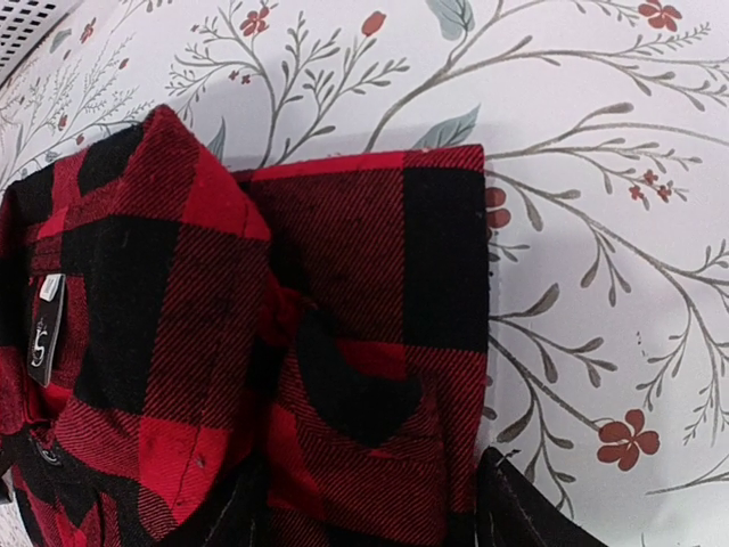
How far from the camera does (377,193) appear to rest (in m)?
0.088

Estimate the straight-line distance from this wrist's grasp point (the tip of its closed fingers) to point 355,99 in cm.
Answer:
10.3

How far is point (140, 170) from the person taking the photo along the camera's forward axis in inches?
2.56

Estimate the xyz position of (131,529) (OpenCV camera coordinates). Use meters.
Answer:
(-0.071, 0.077, 0.084)

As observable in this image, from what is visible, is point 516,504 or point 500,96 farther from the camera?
point 500,96

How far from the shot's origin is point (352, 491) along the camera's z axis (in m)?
0.078

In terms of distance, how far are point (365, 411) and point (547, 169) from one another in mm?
74

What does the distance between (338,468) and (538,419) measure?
0.173 ft

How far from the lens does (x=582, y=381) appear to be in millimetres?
87

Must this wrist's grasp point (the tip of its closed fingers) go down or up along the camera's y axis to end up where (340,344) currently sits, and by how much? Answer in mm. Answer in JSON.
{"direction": "up", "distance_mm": 34}

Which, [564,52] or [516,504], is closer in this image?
[516,504]

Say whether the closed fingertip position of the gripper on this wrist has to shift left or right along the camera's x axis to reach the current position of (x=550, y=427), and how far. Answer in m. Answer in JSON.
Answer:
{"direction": "right", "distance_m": 0.047}

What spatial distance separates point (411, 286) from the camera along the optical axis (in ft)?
0.288

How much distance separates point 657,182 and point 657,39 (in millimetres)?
46

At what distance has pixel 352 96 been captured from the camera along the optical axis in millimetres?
107

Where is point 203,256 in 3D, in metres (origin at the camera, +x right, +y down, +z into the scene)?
(-0.032, -0.003, 0.071)

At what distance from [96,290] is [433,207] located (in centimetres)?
7.3

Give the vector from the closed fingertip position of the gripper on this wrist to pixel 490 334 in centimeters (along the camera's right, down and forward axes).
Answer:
(3.0, -3.6, 0.2)

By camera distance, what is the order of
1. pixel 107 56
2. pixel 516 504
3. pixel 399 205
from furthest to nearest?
pixel 107 56 → pixel 399 205 → pixel 516 504

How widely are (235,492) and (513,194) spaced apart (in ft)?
0.317

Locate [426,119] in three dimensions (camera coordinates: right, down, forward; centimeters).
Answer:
(1.6, -4.2, 10.0)

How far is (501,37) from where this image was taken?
9.3 centimetres

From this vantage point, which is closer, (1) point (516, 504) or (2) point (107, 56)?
(1) point (516, 504)

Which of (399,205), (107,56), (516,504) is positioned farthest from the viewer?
(107,56)

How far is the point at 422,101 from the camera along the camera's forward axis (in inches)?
3.95

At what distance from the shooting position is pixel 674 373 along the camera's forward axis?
0.078 m

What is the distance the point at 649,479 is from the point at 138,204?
0.144 meters
